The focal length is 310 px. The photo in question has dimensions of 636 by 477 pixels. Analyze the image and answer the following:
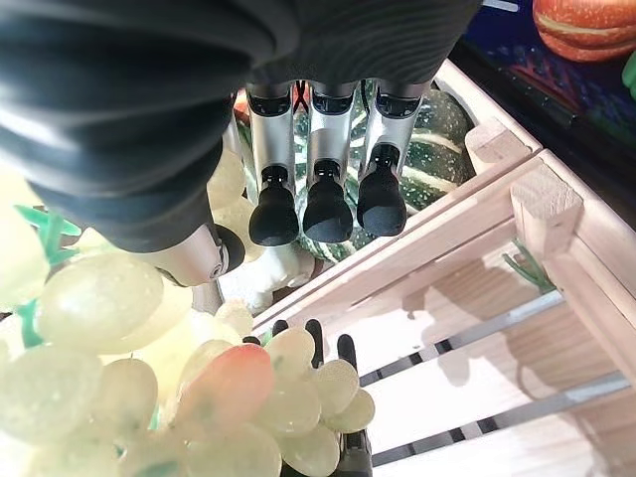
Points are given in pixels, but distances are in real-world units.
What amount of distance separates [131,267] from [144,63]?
0.05 metres

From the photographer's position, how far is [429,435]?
0.994ft

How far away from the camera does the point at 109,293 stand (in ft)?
0.23

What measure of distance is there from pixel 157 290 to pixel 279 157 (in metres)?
0.08

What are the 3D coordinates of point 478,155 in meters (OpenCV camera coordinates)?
(0.116, -0.066, 0.210)

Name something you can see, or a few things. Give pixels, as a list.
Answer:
- slatted wooden shelf (476, 327)

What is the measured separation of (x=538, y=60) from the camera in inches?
12.87

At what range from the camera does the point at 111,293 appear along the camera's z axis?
0.229 feet

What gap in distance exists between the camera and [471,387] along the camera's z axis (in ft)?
0.97

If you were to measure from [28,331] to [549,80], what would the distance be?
0.42 metres

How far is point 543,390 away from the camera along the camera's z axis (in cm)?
26.8

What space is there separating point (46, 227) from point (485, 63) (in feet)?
1.18

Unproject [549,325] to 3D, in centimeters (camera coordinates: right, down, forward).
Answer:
(21.3, 6.2, 27.5)

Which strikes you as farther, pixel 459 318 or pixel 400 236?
pixel 459 318

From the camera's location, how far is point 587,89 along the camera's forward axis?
0.30 metres

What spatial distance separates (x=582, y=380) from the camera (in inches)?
10.08

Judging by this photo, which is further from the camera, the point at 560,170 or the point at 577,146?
the point at 577,146

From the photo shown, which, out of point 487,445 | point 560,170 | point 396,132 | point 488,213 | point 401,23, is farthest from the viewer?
point 487,445
